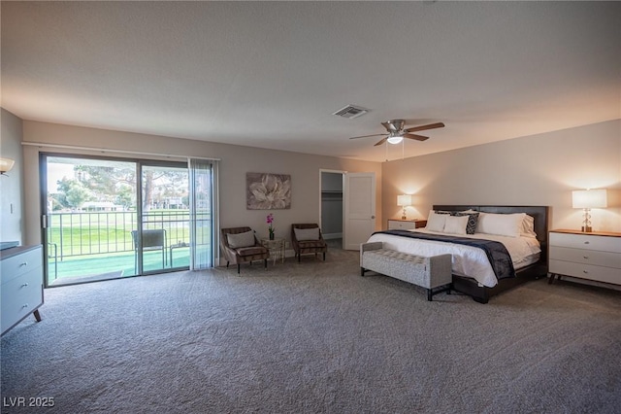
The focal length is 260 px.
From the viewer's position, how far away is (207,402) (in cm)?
161

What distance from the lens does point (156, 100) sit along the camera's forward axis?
2.89 metres

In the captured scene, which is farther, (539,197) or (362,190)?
(362,190)

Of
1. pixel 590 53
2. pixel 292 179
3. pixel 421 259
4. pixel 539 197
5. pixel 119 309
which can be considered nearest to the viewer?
pixel 590 53

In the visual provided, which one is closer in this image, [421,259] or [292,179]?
[421,259]

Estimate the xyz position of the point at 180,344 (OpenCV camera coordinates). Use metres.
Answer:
(-1.15, 1.21, 2.27)

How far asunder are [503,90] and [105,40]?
11.6ft

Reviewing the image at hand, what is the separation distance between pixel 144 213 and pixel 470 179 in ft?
20.4

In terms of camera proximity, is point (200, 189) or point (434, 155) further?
point (434, 155)

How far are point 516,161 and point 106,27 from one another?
5787 millimetres

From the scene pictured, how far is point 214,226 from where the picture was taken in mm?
4855

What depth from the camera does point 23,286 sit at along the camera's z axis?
2.41 m

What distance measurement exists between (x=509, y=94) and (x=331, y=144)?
2.89 meters

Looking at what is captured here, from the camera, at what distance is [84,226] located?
459 centimetres

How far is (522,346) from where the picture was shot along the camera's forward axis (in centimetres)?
220

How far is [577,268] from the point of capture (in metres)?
3.60

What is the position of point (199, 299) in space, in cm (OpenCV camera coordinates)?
(-143, 119, 330)

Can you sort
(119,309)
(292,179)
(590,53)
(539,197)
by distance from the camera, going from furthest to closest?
(292,179) > (539,197) > (119,309) > (590,53)

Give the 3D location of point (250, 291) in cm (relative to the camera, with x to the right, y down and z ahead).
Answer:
(-84, 119, 362)

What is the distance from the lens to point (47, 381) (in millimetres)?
1793

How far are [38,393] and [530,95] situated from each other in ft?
16.2

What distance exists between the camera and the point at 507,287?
351cm

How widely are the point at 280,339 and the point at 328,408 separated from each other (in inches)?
34.2
